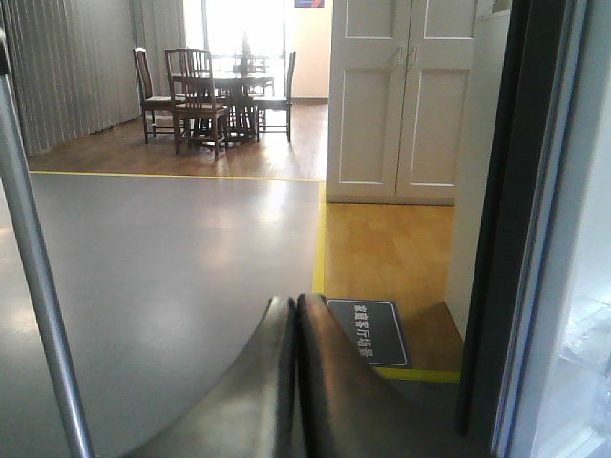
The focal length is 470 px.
Locate a dark mat with one point. Answer in JSON.
=> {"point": [368, 329]}
What's the camera's distance to point 55,361? (in m) Answer in JSON.
=> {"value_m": 0.53}
Judging by depth only, is point 403,122 nearer to the viewer than point 315,357? Answer in JSON.
=> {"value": false}
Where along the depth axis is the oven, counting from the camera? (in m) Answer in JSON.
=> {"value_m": null}
